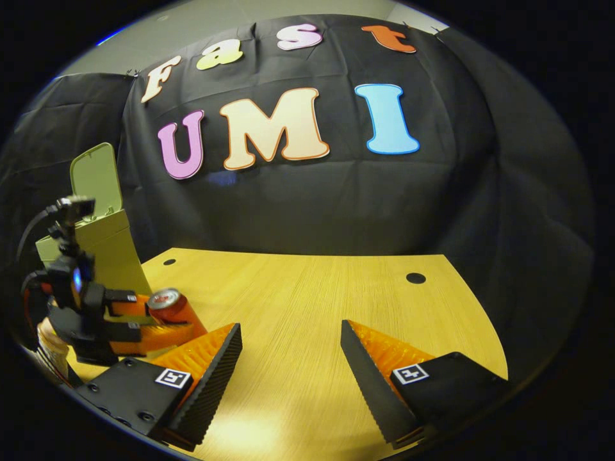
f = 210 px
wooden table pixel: (303,288)
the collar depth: not in view
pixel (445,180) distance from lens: 537 mm
